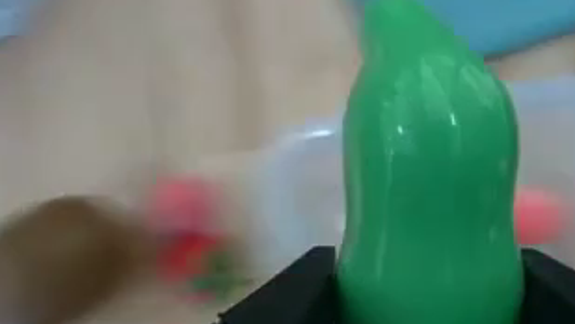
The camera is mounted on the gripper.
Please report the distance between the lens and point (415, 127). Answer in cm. The camera is 8.4 centimetres from point (415, 127).
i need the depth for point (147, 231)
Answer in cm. 30.1 centimetres.
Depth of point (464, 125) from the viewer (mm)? I'd say 83 millimetres.
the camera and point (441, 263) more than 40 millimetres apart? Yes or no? Yes.
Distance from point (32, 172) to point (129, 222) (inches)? I'd say 2.0 inches.
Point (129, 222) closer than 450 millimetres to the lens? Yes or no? Yes.
